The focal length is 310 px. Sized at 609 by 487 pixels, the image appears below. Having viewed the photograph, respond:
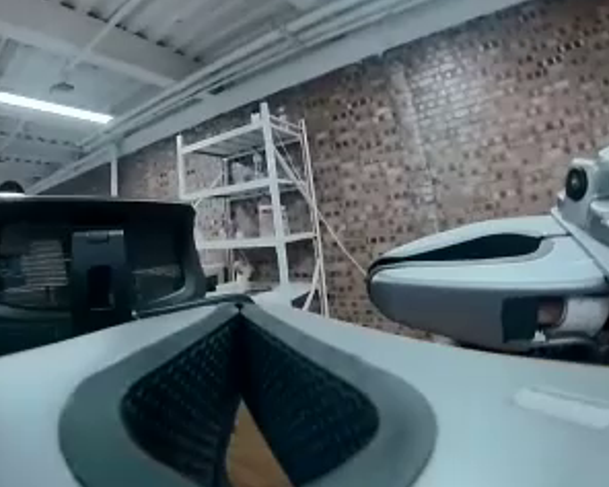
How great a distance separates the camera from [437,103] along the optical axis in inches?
87.06

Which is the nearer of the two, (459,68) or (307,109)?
(459,68)

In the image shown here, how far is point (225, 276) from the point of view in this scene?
3.271 meters

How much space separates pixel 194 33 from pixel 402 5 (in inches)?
76.80

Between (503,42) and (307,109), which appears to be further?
(307,109)

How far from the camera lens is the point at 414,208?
7.936 ft

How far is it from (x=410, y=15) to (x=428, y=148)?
113.7cm

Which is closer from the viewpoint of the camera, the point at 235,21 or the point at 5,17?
the point at 5,17

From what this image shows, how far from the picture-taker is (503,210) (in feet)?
7.015

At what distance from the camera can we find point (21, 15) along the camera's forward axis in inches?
49.32

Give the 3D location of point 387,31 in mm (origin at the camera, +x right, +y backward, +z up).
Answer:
(783, -2220, 1718)

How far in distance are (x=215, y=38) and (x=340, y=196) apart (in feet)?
6.644

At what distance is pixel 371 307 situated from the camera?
2.679m

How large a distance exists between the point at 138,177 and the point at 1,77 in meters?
2.364

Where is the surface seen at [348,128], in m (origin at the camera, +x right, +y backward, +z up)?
(0.406, -2.563, 0.969)

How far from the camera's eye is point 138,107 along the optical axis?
310.7 cm

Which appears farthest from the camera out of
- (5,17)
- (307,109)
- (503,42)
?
(307,109)

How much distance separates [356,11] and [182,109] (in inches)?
98.60

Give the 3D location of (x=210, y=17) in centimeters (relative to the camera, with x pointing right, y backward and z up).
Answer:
(-79.6, -220.6, 202.6)

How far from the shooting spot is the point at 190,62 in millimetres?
2871

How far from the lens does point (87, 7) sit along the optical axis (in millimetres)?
1639

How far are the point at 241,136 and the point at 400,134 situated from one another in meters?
1.289

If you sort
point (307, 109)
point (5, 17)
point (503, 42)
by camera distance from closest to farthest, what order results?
point (5, 17) → point (503, 42) → point (307, 109)
